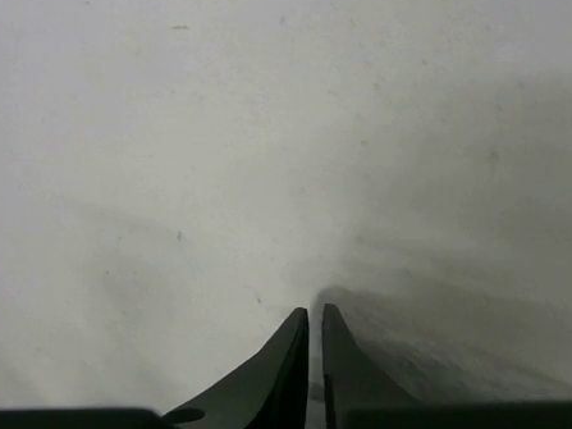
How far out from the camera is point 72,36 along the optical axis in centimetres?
27.1

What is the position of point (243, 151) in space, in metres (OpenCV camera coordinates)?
(-0.015, -0.023, 0.191)

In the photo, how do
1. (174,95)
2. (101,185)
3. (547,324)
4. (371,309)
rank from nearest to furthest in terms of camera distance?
(547,324)
(371,309)
(174,95)
(101,185)

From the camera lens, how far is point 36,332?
37.7 cm

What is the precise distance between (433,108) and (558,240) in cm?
4.8

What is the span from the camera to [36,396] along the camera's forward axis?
40.4 centimetres

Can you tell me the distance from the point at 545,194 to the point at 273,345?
7.4 centimetres

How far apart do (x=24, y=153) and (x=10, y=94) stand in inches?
1.48

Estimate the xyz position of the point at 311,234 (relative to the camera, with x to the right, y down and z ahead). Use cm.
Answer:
(0.9, 0.7, 17.3)

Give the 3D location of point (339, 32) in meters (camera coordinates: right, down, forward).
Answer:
(0.016, -0.054, 0.154)

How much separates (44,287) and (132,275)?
0.12m

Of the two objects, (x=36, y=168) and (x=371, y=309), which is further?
(x=36, y=168)

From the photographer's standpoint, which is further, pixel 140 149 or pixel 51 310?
pixel 51 310

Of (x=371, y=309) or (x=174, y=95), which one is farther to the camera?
(x=174, y=95)

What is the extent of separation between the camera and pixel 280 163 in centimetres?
17.9

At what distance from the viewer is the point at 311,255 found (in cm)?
17.4

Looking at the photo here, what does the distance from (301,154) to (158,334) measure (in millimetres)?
136

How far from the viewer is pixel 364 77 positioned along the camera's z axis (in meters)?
0.15

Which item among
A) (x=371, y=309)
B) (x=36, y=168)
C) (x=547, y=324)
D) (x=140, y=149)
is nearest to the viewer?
(x=547, y=324)

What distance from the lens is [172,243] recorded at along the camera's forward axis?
234 millimetres

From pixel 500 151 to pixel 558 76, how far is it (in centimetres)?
2.1

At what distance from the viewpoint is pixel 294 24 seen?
0.17 meters

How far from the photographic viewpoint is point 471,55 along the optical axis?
0.13m
